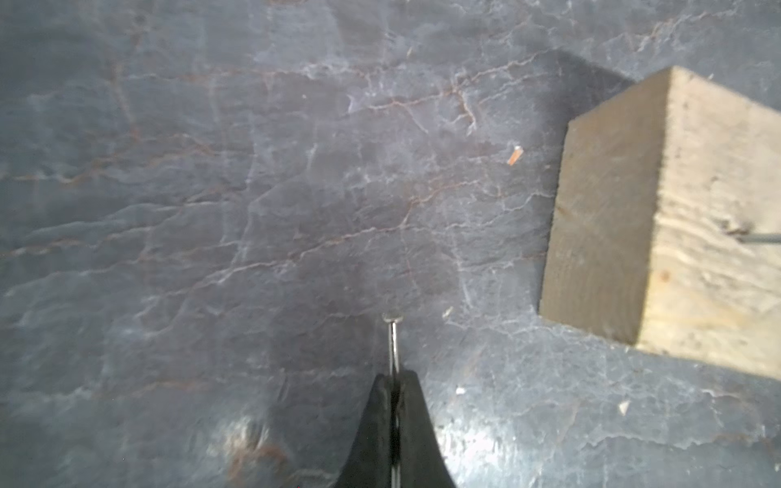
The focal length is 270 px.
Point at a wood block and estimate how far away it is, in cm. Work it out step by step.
Location: (671, 175)
Edges: (658, 353), (700, 77)
Span in pixels = √((700 - 658)² + (353 - 77)²) = 279 px
Physical span ≈ 7.8 cm
Distance from the camera = focal length × physical span / span in pixels = 270 × 7.8 / 279 = 7.5 cm
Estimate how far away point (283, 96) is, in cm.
9.5
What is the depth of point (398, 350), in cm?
9.8
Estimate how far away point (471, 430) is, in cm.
10.3
